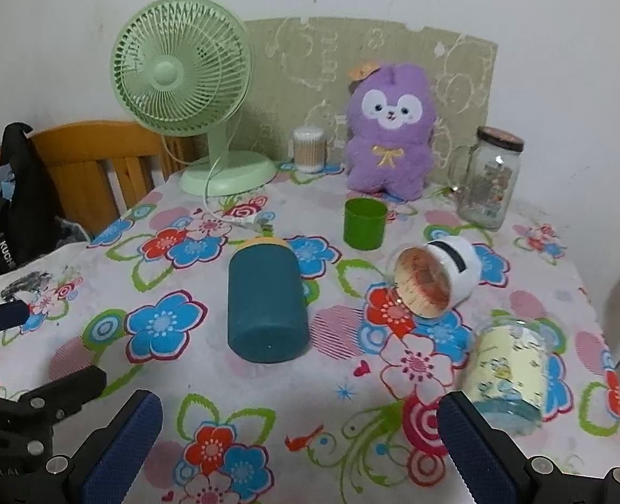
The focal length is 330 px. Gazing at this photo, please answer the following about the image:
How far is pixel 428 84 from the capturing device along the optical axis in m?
0.472

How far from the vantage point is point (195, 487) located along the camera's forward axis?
174mm

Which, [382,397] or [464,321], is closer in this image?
[382,397]

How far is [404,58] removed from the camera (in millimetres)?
476

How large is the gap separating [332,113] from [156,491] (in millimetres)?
599

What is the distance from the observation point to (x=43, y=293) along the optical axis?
0.334m

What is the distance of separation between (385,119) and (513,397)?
1.367ft

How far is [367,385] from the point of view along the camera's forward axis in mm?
246

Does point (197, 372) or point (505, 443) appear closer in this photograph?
point (505, 443)

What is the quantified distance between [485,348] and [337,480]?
0.143 m

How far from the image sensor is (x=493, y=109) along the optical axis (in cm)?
47.7

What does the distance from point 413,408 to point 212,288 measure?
23.2cm

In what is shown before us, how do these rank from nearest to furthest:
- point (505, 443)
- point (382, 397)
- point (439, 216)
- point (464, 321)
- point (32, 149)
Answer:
1. point (505, 443)
2. point (382, 397)
3. point (464, 321)
4. point (439, 216)
5. point (32, 149)

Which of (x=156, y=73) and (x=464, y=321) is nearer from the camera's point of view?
(x=464, y=321)

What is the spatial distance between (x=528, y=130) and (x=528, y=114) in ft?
0.097

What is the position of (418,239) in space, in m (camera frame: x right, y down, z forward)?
(0.143, -0.019, 0.420)

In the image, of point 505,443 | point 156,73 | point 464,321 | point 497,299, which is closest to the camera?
point 505,443

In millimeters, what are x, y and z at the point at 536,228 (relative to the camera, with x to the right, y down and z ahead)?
(385, -54, 469)

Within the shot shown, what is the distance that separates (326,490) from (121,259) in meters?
0.368

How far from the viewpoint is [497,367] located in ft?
0.628

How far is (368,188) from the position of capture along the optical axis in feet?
1.685

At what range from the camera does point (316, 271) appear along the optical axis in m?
0.363

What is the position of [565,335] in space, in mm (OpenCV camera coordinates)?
(291, 81, 283)
